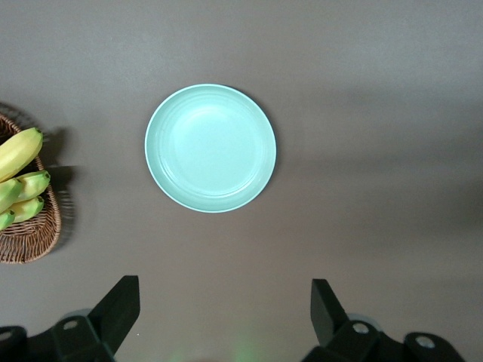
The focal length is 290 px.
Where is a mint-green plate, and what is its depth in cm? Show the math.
Position in the image: (210, 147)
Opposite edges: (145, 148), (275, 148)
Size in the image = 275 - 145 = 130 px
True size ≈ 19.8 cm
Distance from the camera = focal length · true size / size in the image = 290 · 19.8 / 130 = 44.2 cm
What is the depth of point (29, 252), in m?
0.510
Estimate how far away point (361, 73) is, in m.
0.423
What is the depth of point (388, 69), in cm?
42.0
